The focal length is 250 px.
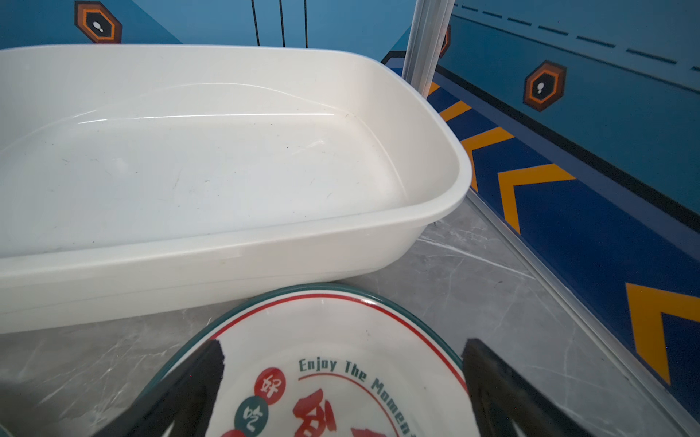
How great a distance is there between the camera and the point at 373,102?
13.33 inches

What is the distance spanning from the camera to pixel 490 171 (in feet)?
1.14

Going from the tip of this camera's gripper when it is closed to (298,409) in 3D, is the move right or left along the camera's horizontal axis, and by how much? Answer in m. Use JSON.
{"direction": "left", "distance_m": 0.025}

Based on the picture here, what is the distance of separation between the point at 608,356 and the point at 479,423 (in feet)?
0.59

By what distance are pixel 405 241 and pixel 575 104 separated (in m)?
0.23

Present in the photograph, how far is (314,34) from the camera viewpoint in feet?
1.24

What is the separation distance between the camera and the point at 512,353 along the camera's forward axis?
0.18 m

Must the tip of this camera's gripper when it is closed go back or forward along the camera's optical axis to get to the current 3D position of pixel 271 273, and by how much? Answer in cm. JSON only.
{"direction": "forward", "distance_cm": 6.1}

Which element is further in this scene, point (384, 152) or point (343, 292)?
point (384, 152)

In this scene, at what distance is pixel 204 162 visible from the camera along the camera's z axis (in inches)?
11.73

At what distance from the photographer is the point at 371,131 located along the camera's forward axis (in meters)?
0.35

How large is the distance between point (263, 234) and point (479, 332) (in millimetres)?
175

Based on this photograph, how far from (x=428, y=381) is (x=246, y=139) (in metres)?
0.33

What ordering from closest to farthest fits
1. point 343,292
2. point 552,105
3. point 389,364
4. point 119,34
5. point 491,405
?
point 491,405
point 389,364
point 343,292
point 552,105
point 119,34

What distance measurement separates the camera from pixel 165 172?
0.28m

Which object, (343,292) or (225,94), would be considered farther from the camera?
(225,94)

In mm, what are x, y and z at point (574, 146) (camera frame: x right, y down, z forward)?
(238, -62, 250)

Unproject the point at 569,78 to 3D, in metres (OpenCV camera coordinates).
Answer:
(0.228, -0.125, 0.246)

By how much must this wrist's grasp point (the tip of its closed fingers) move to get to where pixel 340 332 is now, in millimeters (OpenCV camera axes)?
(0, 29, 78)

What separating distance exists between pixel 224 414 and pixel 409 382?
11.2 centimetres

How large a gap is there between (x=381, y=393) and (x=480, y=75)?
37.9 centimetres

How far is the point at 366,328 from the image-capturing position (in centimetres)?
17.3

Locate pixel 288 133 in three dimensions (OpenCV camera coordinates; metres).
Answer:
(-0.077, -0.106, 0.357)

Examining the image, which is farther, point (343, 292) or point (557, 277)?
point (557, 277)

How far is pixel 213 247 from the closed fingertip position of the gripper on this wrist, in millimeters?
70

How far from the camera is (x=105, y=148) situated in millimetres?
301

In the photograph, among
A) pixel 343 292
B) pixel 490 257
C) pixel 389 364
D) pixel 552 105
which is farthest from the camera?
pixel 552 105
